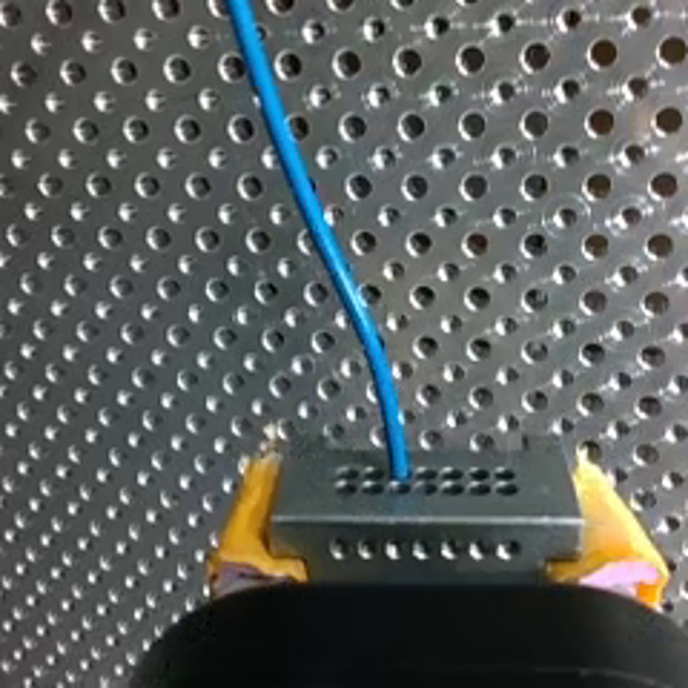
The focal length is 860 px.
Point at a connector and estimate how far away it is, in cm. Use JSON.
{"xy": [425, 497], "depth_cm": 11.4}
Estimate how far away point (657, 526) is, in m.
0.330
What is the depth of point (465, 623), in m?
0.081
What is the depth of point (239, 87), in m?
0.290
